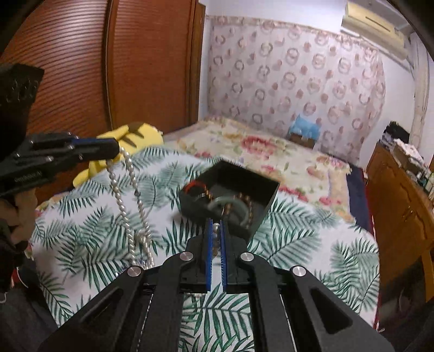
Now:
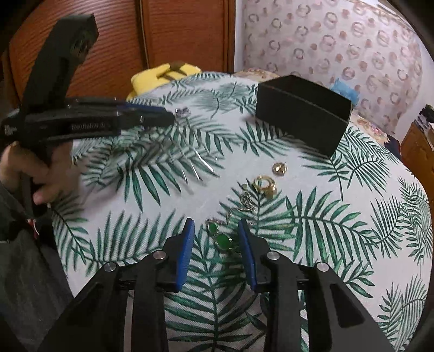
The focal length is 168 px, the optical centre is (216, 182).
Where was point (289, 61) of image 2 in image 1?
[251, 103]
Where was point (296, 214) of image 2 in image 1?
[198, 306]
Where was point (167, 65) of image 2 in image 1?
[126, 127]
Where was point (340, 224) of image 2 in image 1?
[237, 311]
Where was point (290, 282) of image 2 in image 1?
on the gripper
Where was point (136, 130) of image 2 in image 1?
[91, 224]
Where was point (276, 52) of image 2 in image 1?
[238, 95]
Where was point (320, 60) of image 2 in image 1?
[281, 99]
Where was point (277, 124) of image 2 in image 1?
[198, 223]
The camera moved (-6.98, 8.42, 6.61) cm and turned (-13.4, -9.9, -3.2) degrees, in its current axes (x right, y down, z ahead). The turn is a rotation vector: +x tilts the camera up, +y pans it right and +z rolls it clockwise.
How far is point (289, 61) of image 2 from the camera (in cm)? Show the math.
Same point in image 1: (251, 103)
Lens distortion: too large to triangulate
Estimated depth ≈ 149.1 cm
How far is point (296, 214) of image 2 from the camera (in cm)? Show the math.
Same point in image 1: (198, 306)
Lens distortion: too large to triangulate
Estimated depth ≈ 13.7 cm
